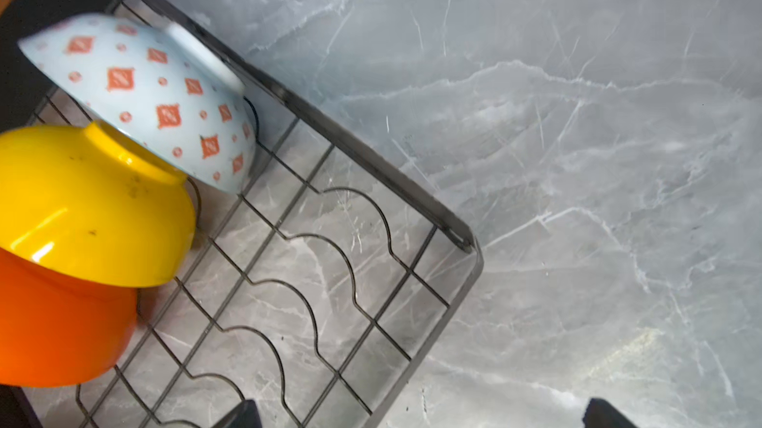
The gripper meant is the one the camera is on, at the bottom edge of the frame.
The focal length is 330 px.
> gripper to the orange bowl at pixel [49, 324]: go left or go right?
Left
> gripper to the dish rack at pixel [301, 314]: go left or go right?
Left
> What is the forward (approach-axis) distance from the jaw tips to the dish rack in centimeters?
About 11.9 cm
